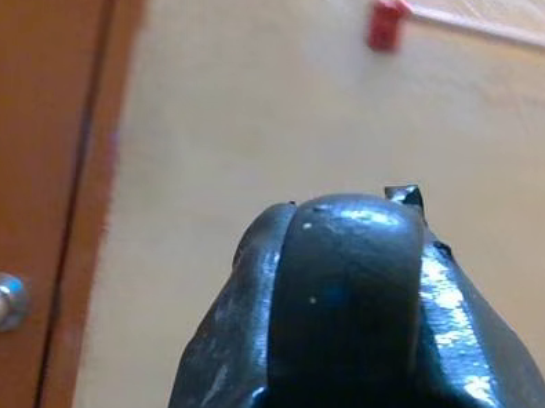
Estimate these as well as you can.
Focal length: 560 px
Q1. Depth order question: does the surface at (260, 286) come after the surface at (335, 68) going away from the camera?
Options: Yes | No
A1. No

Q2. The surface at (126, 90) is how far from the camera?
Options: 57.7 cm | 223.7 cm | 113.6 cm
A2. 57.7 cm

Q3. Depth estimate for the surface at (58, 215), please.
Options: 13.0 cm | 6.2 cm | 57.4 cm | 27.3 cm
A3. 57.4 cm

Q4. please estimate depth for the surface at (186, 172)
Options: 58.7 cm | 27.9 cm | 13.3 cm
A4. 58.7 cm

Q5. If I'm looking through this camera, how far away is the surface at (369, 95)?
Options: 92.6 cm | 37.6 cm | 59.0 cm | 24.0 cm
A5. 59.0 cm

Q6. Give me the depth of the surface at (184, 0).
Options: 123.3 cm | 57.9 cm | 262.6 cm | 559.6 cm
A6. 57.9 cm

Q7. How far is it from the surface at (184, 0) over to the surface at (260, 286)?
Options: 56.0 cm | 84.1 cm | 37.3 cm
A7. 56.0 cm

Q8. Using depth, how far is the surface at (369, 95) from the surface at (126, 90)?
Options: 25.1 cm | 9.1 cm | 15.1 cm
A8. 25.1 cm

